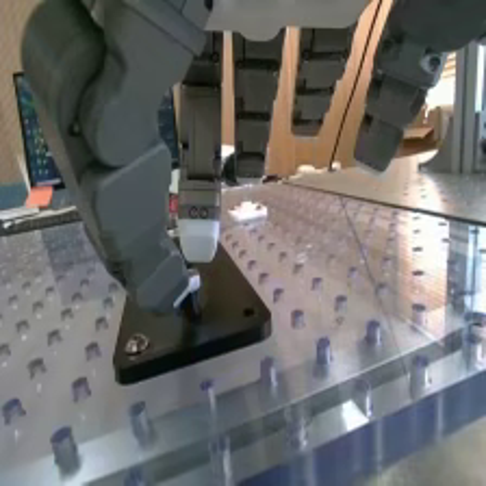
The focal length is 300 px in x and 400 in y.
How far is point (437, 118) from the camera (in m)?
2.672
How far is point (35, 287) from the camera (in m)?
0.237
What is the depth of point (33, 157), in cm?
105.8
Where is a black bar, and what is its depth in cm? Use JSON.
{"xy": [222, 315], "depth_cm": 14.1}
